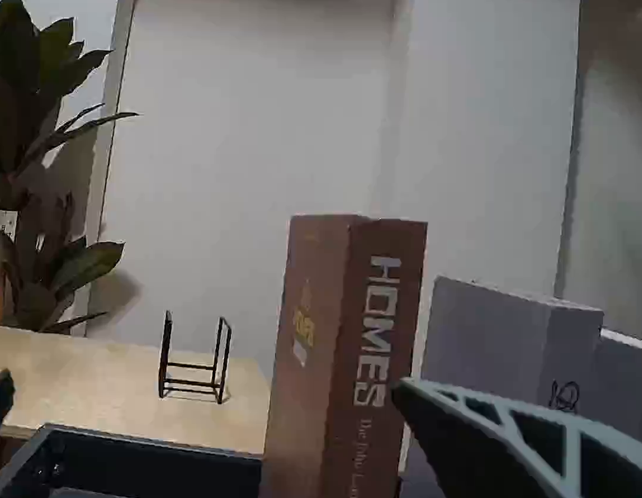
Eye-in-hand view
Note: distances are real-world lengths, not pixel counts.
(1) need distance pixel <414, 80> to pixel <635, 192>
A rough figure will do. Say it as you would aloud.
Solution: Eighty-seven centimetres
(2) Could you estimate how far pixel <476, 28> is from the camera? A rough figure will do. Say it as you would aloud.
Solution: One hundred sixty centimetres
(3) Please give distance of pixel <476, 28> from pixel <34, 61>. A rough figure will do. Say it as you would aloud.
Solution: One hundred seventeen centimetres
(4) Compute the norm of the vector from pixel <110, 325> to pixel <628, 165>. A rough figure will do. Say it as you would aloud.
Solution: One hundred seventy-one centimetres
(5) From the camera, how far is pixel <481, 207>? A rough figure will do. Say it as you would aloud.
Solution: One hundred sixty-two centimetres
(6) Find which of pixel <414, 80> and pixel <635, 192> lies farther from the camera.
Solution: Pixel <635, 192>
